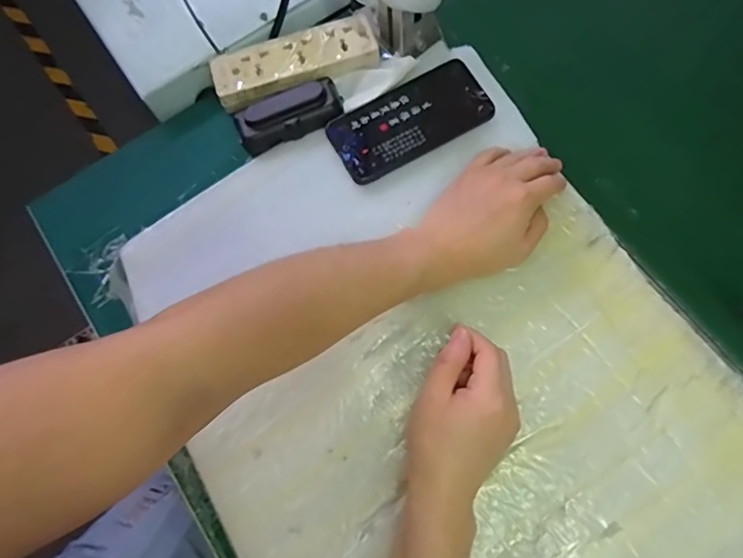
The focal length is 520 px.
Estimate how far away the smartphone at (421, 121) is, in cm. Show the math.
Edges: (339, 157), (478, 83)
True size parallel to the image plane ≈ 15.4 cm
Size in pixels = √((478 - 339)² + (157 - 83)²) = 157 px
Depth = focal length × true size / size in pixels = 520 × 15.4 / 157 = 51.0 cm
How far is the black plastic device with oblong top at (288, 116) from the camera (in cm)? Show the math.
Edges: (239, 136), (339, 95)
True size parallel to the image plane ≈ 10.7 cm
Size in pixels = √((339 - 239)² + (136 - 95)²) = 108 px
Depth = focal length × true size / size in pixels = 520 × 10.7 / 108 = 51.5 cm
